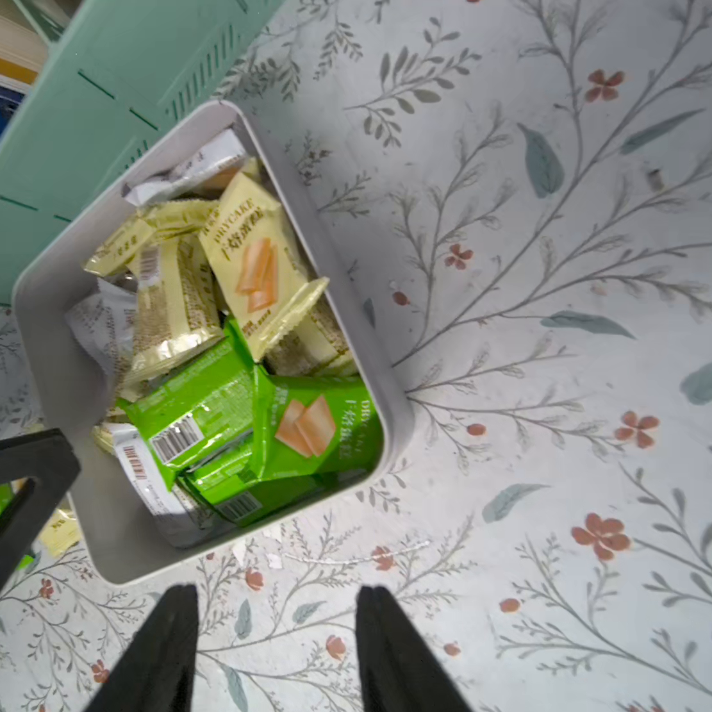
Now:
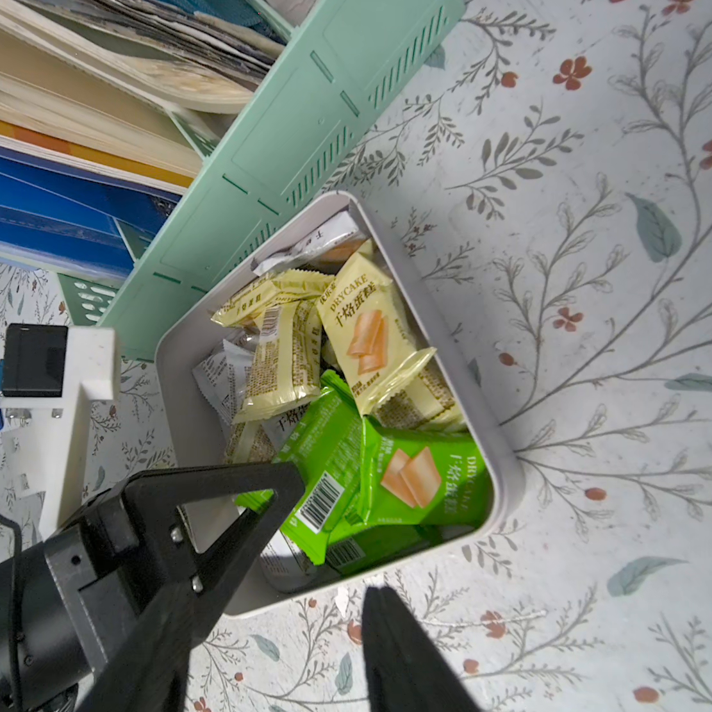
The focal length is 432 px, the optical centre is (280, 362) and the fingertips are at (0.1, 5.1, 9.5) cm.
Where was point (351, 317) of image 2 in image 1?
[238, 248]
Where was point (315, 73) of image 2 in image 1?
out of view
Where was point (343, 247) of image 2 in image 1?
[229, 172]
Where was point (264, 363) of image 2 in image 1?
[150, 312]
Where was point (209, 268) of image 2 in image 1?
[73, 192]
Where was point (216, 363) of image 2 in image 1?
[91, 306]
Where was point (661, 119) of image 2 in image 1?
[554, 44]
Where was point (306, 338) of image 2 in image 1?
[195, 276]
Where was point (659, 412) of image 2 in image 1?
[535, 348]
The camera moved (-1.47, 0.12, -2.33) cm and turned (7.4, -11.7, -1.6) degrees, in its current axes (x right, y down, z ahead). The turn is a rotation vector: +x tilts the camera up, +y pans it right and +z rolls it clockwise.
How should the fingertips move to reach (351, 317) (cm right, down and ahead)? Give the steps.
Match in image 1: (238, 248)
Lens distortion: small
With the camera's turn undone = (238, 248) rotated by (-7.4, 11.7, 1.6) degrees = (329, 306)
Disparity in x = 329 - 351 = -22 px
Pixels from centre = 329 - 280 = 49 px
Depth = (focal length * move right - pixels from centre * move ahead) / disparity = (432 * (-1.47) - 49 * (-2.33)) / (-22) = (-635.04 - (-114.17)) / (-22) = -520.87 / (-22) = 23.7 cm
Right of the camera: about 3.9 cm
Down from the camera: about -2.3 cm
From the fingertips = (right, down, depth) - fingertips = (3.9, -2.3, 23.7) - (0.1, 5.1, 9.5) = (3.8, -7.4, 14.2) cm
If I closed now, would that point be between the fingertips? no
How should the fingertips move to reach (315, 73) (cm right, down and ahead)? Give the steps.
Match in image 1: out of view, so can't triangulate
Depth: about 25.6 cm
Right of the camera: about 2.1 cm
Down from the camera: about -16.0 cm
From the fingertips = (right, down, depth) - fingertips = (2.1, -16.0, 25.6) - (0.1, 5.1, 9.5) = (2.0, -21.1, 16.1) cm
If I closed now, would that point be between the fingertips? no
